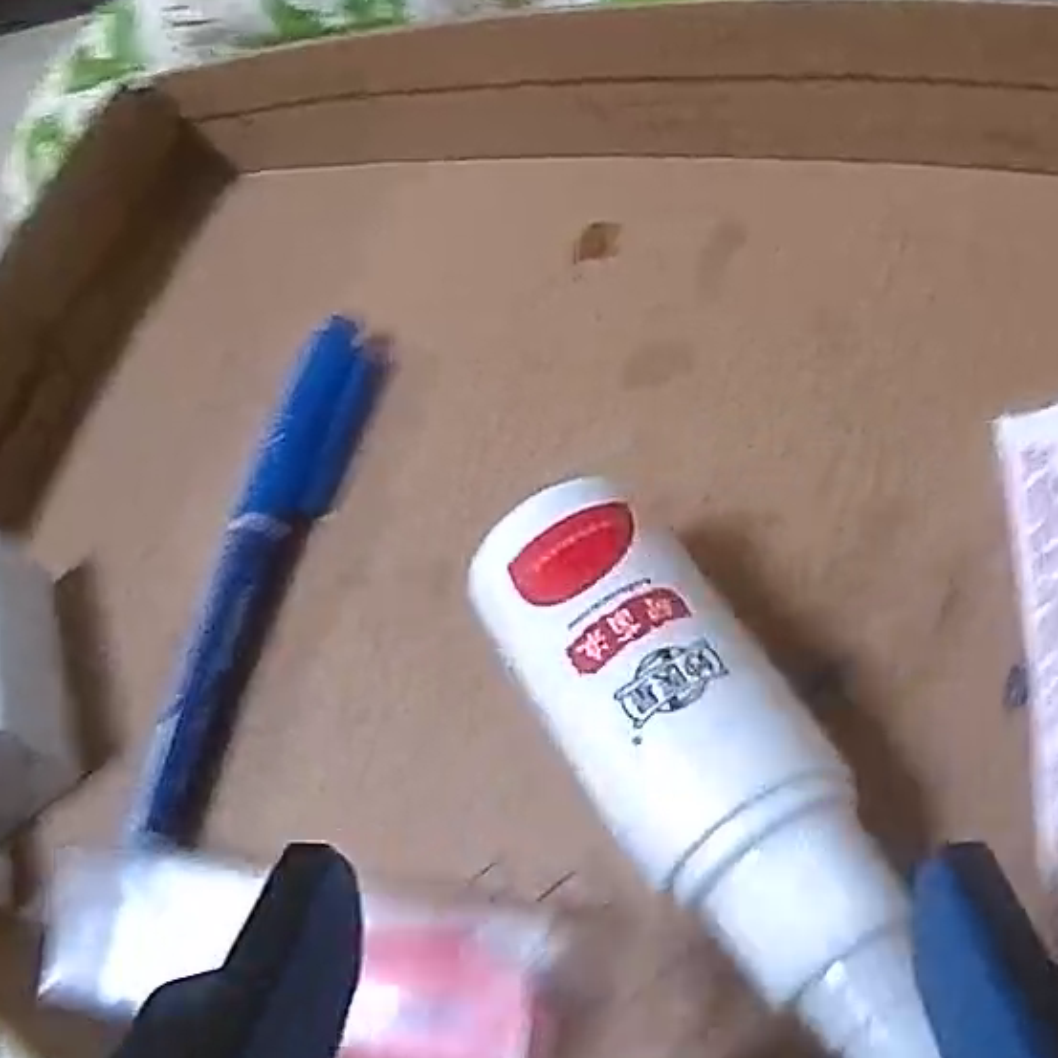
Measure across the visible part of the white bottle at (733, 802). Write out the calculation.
Actual size ≈ 3.0 cm
Endpoints: (640, 873), (825, 734)
Size in the image = √((825 − 640)² + (873 − 734)²) = 231 px
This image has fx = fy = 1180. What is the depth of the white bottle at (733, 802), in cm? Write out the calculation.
Distance = focal length × actual size / size in the image = 1180 × 3.0 / 231 = 15.3 cm
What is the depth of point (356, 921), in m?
0.106
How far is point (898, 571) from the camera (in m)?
0.176
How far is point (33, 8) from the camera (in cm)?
197.5
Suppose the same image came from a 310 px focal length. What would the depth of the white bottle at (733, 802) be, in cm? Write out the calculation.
Distance = focal length × actual size / size in the image = 310 × 3.0 / 231 = 4.0 cm
